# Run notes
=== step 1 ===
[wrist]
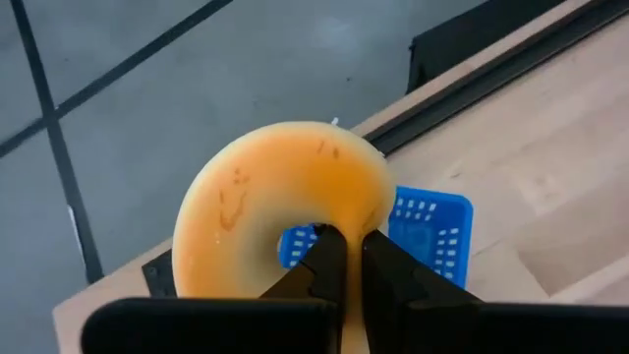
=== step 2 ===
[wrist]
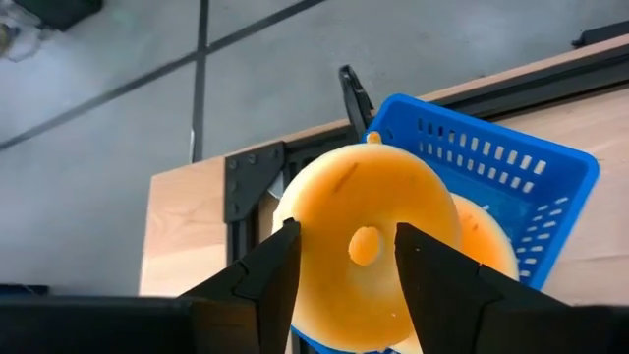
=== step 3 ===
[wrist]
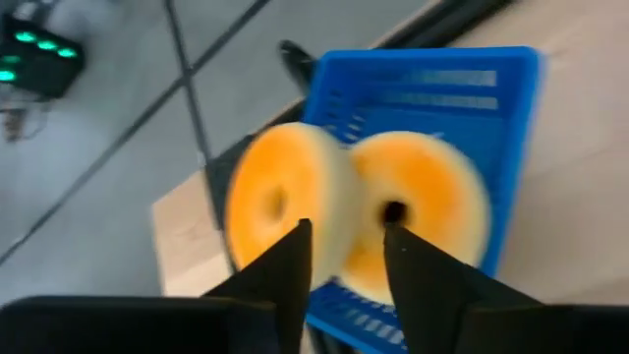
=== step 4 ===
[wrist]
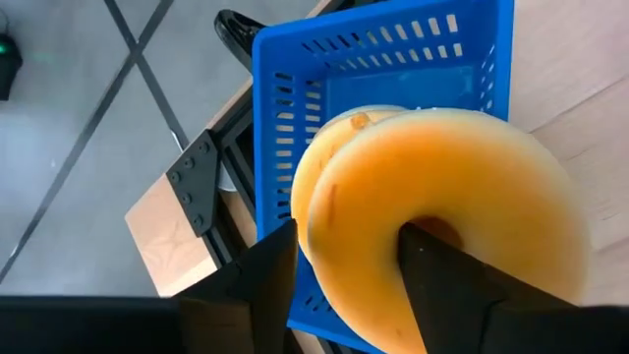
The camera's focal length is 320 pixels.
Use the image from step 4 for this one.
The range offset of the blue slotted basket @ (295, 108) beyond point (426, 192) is 0.09 m.
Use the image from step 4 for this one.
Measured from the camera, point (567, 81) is 0.15 m away.
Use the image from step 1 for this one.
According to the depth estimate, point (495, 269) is 0.23 m from the camera.
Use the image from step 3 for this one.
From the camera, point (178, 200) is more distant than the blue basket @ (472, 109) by 0.15 m.
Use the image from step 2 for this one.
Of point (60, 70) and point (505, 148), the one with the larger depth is point (60, 70).
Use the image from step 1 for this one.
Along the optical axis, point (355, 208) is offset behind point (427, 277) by 0.03 m.
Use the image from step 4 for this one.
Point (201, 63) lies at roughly 1.40 m from the camera.
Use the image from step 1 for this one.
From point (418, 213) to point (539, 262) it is 0.09 m.
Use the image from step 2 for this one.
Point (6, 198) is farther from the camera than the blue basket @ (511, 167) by 1.93 m.
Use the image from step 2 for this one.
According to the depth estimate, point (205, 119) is 1.57 m from the camera.
